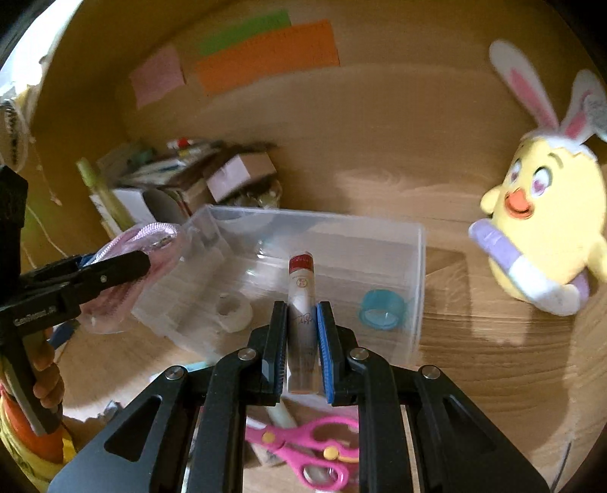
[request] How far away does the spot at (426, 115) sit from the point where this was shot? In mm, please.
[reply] 208 mm
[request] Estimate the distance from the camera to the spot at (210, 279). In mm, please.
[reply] 292 mm
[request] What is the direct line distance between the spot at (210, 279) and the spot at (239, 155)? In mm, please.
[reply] 164 mm
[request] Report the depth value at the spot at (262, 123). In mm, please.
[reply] 291 mm
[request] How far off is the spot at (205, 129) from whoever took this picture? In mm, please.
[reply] 320 mm
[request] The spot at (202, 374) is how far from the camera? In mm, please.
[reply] 70 mm
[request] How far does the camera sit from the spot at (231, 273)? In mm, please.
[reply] 294 mm
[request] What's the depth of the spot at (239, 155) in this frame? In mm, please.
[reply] 271 mm
